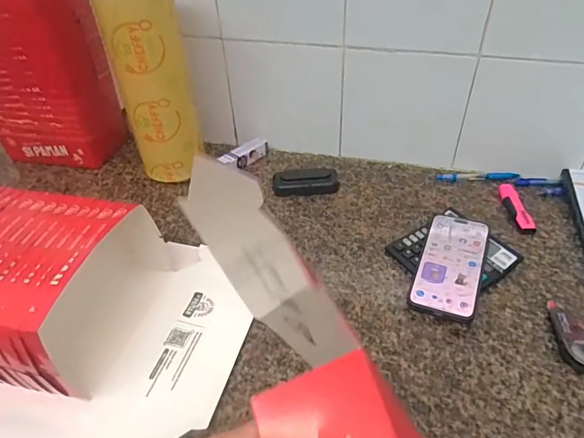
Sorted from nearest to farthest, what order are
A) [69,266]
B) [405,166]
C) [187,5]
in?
[69,266] < [187,5] < [405,166]

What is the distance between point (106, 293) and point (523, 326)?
500 mm

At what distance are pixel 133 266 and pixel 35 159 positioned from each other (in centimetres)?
40.7

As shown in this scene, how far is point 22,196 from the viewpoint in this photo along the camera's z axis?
520 mm

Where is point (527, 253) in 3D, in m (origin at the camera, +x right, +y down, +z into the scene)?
(0.330, 0.048, 0.575)

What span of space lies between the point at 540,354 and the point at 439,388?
127 millimetres

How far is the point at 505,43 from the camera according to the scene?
1.930 feet

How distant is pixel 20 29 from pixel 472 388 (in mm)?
789

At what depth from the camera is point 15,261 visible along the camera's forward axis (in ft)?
1.40

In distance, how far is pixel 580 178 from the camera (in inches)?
26.19

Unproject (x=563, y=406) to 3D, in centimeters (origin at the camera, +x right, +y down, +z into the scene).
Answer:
(27.4, 19.0, 41.3)

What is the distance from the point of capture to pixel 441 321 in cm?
49.9

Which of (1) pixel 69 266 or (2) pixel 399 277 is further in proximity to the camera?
(2) pixel 399 277

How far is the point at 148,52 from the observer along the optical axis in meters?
0.59

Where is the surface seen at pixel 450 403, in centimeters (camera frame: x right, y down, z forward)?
(16.2, 18.8, 42.2)

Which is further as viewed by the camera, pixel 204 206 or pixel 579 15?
pixel 579 15

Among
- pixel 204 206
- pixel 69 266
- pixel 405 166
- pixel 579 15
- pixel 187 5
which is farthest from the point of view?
pixel 405 166

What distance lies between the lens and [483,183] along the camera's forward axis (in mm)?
697

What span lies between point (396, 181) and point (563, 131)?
27.7 cm

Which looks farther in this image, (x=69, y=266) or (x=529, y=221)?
(x=529, y=221)

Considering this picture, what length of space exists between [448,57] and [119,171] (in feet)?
1.92

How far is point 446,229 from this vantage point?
57.7 centimetres

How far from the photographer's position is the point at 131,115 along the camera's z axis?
666 millimetres
